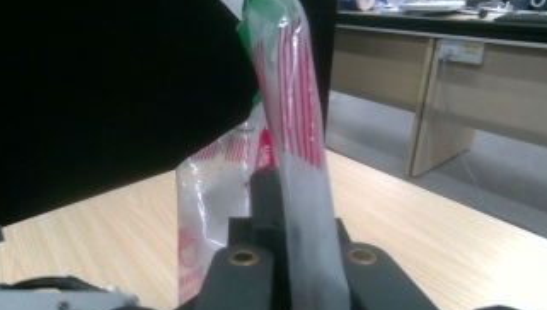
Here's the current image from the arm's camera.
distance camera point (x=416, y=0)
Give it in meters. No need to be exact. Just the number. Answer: 2.08
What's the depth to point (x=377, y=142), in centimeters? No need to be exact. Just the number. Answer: 233
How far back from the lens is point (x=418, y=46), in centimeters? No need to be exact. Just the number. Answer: 171
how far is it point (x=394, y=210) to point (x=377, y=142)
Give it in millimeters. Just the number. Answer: 1864
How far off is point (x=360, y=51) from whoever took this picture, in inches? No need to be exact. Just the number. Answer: 76
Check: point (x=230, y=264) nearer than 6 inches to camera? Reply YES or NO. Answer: YES
